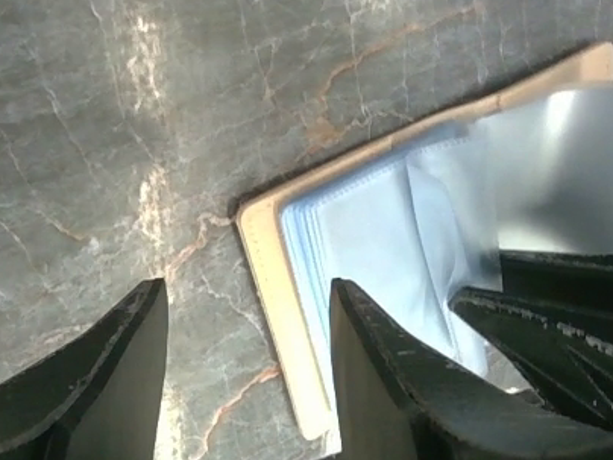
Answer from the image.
Q: Tell me: the point at (587, 138) or the point at (457, 433), which is nearer the camera? Format: JSON
A: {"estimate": "point at (457, 433)"}
Q: quick q: the point at (308, 225) under 5 inches from the cam? Format: JSON
A: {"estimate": false}
Q: Give me the range from the camera to the point at (157, 383). Use inches. Format: JSON
A: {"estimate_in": 5.0}
Q: I need the actual distance from the point at (587, 138) to the point at (550, 284), not the on-screen one. Use inches. Format: JSON
A: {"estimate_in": 2.4}
